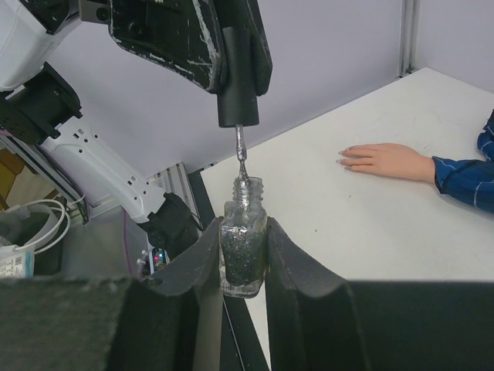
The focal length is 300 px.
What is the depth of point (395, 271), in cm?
47.9
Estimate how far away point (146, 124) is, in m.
0.76
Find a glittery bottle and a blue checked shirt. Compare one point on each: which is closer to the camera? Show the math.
Glittery bottle: at (242, 228), depth ≈ 10.9 cm
Blue checked shirt: at (465, 179), depth ≈ 49.8 cm
Depths: 10.9 < 49.8
Answer: glittery bottle
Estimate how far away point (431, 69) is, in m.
0.82
